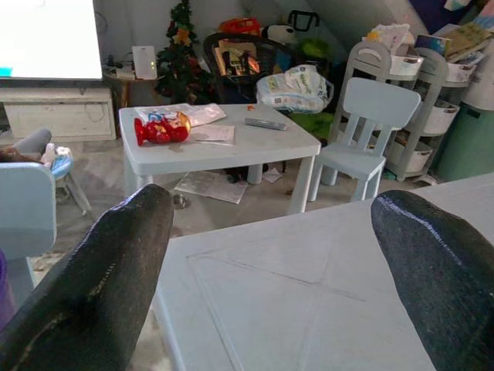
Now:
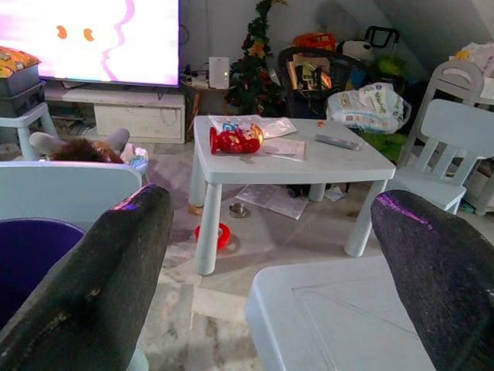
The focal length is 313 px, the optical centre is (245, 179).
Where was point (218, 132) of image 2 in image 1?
[144, 123]
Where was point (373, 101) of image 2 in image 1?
[298, 83]
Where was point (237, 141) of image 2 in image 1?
[163, 131]
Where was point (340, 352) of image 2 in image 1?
[226, 305]
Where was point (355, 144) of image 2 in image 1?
[282, 124]
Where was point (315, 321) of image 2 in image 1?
[205, 282]
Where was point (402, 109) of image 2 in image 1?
[325, 88]
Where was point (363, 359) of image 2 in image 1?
[247, 307]
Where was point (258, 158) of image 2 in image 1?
[187, 146]
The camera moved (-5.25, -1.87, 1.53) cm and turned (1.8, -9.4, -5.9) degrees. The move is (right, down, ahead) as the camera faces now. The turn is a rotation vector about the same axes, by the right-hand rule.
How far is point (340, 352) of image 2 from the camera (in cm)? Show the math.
In image 1: (226, 305)
Lens distortion: small
Corrected for the turn = (226, 305) rotated by (-1.8, 9.4, 5.9) degrees = (264, 317)
Shift in x = 264 − 340 = -76 px
Pixels from centre = 264 − 245 = 19 px
Depth = (focal length × move right − pixels from centre × move ahead) ÷ shift = (313 × (-5.25) − 19 × 1.53) ÷ (-76) = (-1643.25 − 29.07) ÷ (-76) = -1672.32 ÷ (-76) = 22.0 cm
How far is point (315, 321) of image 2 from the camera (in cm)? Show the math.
In image 1: (205, 282)
Lens distortion: small
Corrected for the turn = (205, 282) rotated by (-1.8, 9.4, 5.9) degrees = (245, 290)
Shift in x = 245 − 315 = -70 px
Pixels from centre = 245 − 245 = 0 px
Depth = (focal length × move right − pixels from centre × move ahead) ÷ shift = (313 × (-5.25) − 0 × 1.53) ÷ (-70) = (-1643.25 − 0) ÷ (-70) = -1643.25 ÷ (-70) = 23.5 cm
